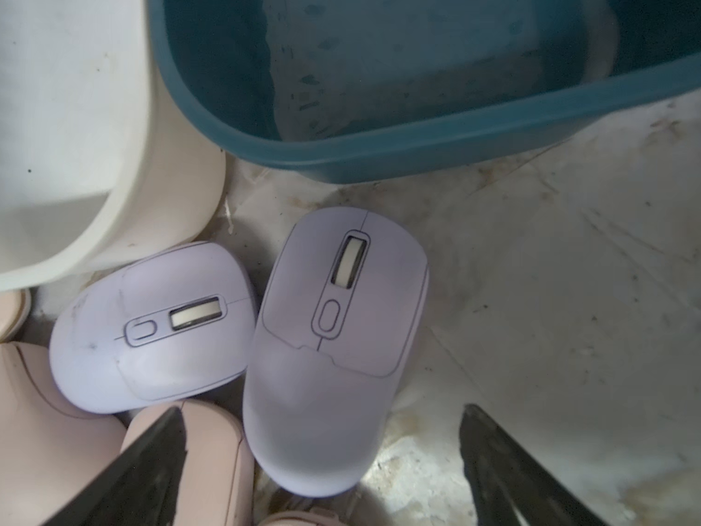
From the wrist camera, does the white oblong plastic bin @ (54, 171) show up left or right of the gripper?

left

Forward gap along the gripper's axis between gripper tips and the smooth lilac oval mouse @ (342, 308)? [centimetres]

2.2 centimetres

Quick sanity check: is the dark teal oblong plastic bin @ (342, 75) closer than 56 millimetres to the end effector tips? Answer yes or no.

no

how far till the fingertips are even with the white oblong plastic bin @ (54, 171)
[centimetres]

11.3 centimetres

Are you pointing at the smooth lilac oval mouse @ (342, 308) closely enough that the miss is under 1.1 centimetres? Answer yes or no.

no

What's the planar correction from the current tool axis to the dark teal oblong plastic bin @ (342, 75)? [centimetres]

right: 0.6 centimetres, up: 8.9 centimetres

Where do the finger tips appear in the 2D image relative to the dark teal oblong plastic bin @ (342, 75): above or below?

below

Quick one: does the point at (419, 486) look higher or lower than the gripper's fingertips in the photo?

lower

